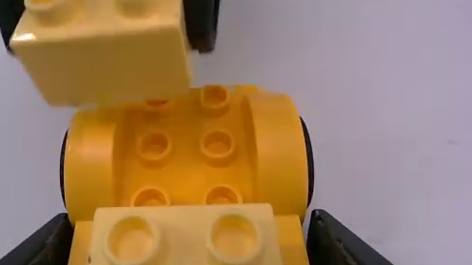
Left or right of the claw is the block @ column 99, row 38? left
